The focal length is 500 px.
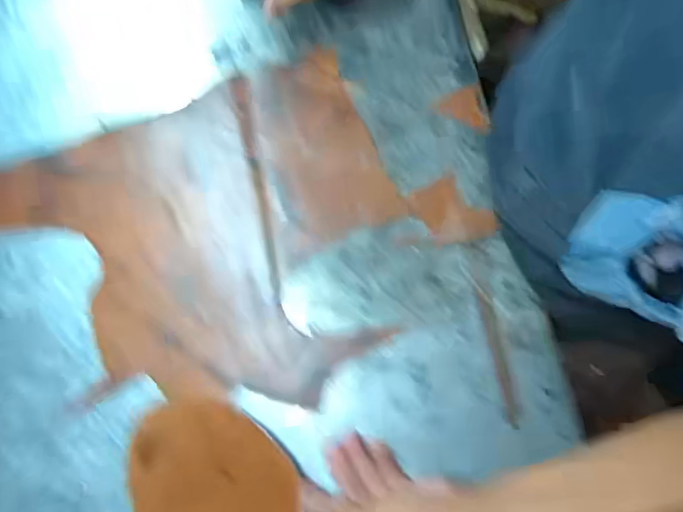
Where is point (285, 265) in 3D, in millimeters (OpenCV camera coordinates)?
(-52, 9, 473)

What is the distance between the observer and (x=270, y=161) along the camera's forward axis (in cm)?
49.5

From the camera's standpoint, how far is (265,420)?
44.9 cm

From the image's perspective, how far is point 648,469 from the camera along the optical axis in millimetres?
331

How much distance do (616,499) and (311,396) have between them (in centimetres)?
24.7

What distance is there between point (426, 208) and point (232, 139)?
20.0 cm

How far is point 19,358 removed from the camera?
473 millimetres

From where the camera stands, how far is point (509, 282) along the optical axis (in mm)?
471

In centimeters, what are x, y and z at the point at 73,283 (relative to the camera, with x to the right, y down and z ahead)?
(-24.7, 2.5, 48.0)

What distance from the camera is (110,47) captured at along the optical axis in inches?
21.45

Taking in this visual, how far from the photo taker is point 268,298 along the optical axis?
469 mm

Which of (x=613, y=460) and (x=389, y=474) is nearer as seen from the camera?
(x=613, y=460)

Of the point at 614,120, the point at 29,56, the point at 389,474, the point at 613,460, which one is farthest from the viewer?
the point at 29,56

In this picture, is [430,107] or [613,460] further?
[430,107]

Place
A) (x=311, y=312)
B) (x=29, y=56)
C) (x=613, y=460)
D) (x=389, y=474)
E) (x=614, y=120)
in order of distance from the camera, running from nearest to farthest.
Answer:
(x=614, y=120)
(x=613, y=460)
(x=389, y=474)
(x=311, y=312)
(x=29, y=56)

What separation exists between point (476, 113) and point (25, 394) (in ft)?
1.65

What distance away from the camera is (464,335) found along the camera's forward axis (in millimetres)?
463

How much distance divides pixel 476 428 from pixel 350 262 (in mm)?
186

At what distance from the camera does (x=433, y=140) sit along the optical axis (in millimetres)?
498

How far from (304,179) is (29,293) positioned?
27.5 centimetres

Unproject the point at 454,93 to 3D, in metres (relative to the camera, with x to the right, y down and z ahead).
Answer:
(0.115, -0.164, 0.505)

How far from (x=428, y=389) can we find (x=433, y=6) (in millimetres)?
380

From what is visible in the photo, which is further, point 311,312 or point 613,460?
point 311,312
